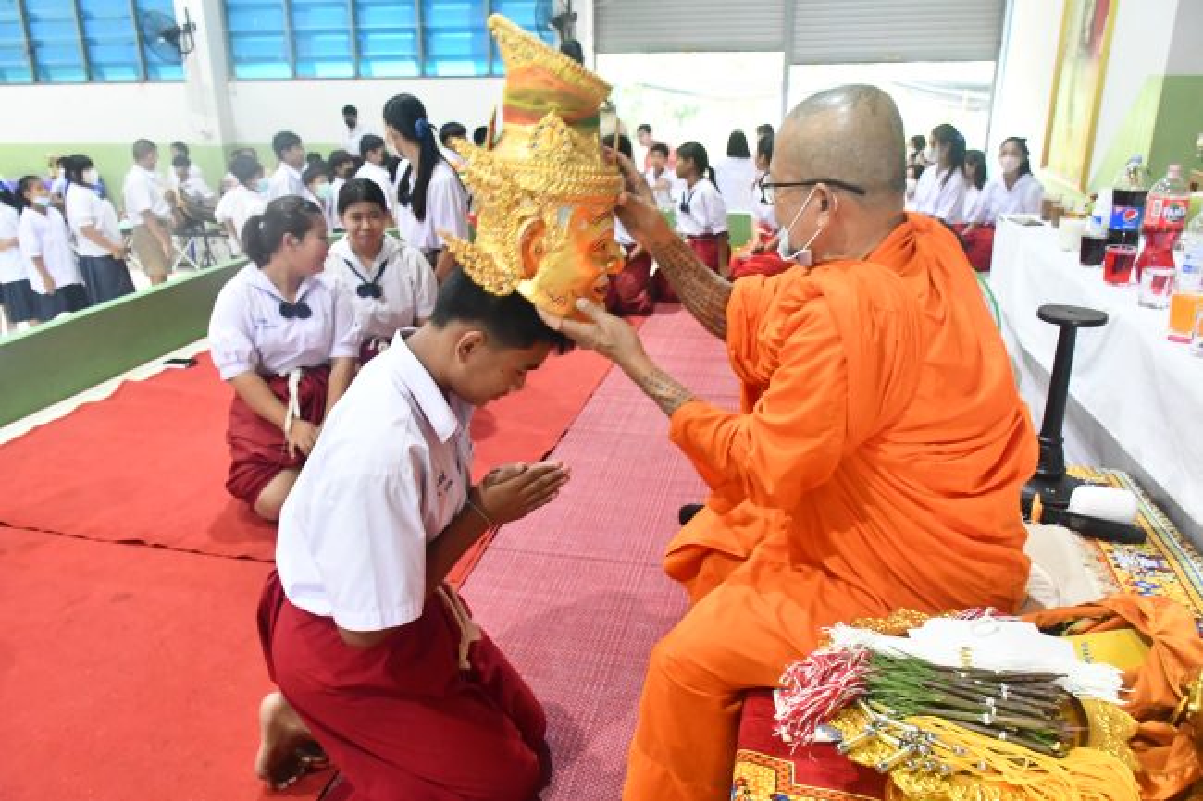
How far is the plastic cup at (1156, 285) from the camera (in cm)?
281.2
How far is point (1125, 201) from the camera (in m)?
3.146
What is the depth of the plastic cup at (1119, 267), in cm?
310.5
